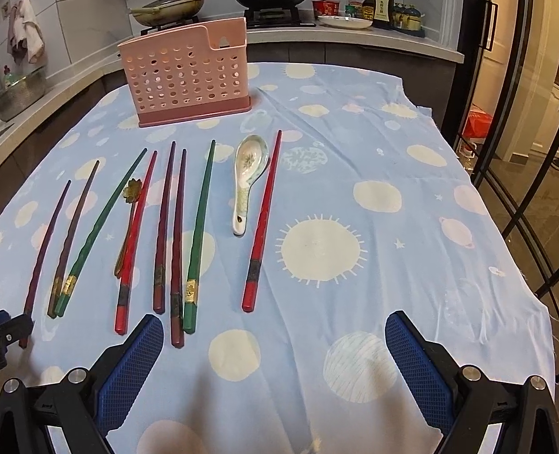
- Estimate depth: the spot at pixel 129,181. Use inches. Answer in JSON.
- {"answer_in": 10.6}
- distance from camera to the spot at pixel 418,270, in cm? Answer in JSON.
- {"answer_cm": 19.6}
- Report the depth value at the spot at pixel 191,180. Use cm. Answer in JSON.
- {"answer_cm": 27.7}
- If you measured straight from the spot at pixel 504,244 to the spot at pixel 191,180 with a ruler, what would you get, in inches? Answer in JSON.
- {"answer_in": 13.2}
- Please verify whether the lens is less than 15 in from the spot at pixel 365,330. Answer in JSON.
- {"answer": true}
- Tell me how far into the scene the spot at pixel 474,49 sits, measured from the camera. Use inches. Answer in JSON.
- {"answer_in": 26.8}
